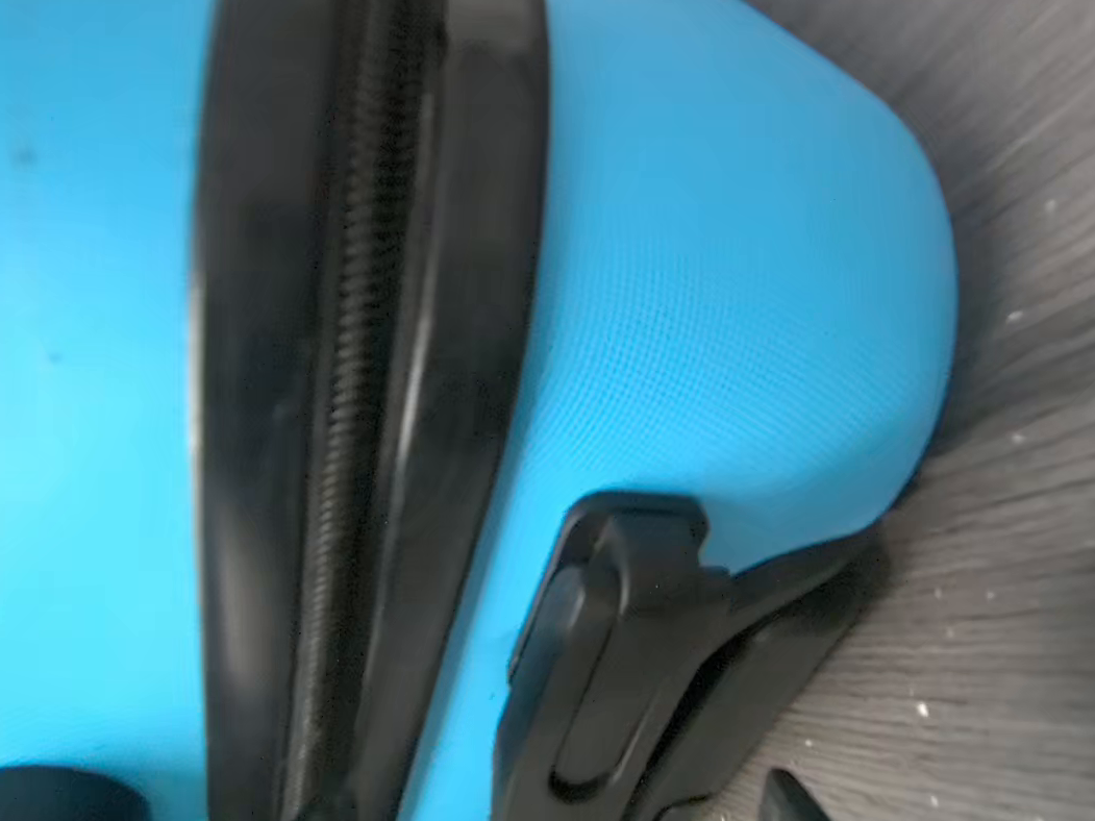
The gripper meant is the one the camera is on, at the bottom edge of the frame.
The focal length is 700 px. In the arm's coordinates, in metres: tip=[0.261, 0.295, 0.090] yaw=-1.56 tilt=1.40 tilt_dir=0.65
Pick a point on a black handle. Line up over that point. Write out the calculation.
Black handle: at (635, 669)
Going straight down, the gripper lands at: (996, 788)
Offset right in the image ≈ 0.003 m
Offset up in the image ≈ 0.016 m
Image right, in the arm's axes = (cos(yaw), sin(yaw)) = (cos(-1.56), sin(-1.56)) = (0.011, -1.000)
Image up, in the arm's axes = (-sin(yaw), cos(yaw)) = (1.000, 0.011)
Move = offset right · image right + offset up · image up = 0.003 · (0.011, -1.000) + 0.016 · (1.000, 0.011) = (0.016, -0.003) m
Goal = tip + move = (0.261, 0.295) + (0.016, -0.003) = (0.277, 0.292) m
Length of the move = √(0.016² + (-0.003)²) = 0.016 m
Already lined up (within 0.02 m)? 0.016 < 0.02, so yes
